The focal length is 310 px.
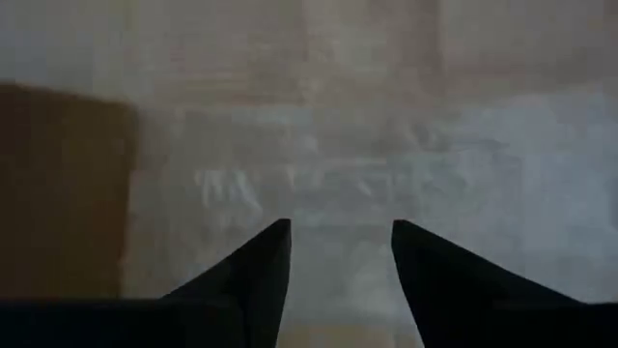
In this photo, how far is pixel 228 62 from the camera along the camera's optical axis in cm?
22.7

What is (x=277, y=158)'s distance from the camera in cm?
22.7

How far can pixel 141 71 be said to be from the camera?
0.773 ft

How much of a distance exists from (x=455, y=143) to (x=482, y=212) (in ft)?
0.164

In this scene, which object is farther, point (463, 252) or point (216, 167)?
point (216, 167)

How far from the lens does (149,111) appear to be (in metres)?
0.238

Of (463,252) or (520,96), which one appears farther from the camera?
(520,96)

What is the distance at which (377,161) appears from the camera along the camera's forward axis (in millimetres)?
218

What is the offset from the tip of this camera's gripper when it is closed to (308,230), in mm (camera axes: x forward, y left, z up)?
(118, 12, -20)

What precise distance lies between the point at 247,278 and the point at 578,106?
237 mm

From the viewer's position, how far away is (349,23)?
214 millimetres

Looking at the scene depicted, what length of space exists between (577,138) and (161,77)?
0.291 metres

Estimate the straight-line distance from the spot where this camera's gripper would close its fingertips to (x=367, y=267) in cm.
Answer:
12.6

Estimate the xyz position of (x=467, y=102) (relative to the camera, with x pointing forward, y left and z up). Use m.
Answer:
(0.207, -0.104, 0.050)

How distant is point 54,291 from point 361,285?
23.9 cm

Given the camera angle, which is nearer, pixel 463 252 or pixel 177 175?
pixel 463 252

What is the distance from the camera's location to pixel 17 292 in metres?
0.244

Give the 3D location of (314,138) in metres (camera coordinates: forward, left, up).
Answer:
(0.223, -0.002, 0.027)

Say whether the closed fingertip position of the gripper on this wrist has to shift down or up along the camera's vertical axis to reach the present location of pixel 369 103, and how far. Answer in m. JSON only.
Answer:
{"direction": "up", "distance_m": 0.070}

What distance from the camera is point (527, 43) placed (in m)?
0.199

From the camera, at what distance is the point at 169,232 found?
0.796 feet

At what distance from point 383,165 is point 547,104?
0.365 feet

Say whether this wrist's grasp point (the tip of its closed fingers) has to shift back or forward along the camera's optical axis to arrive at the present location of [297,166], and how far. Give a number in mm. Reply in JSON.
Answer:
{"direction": "forward", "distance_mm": 116}

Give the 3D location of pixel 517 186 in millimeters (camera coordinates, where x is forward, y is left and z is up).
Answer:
(206, -137, -6)

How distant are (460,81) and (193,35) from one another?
191 mm
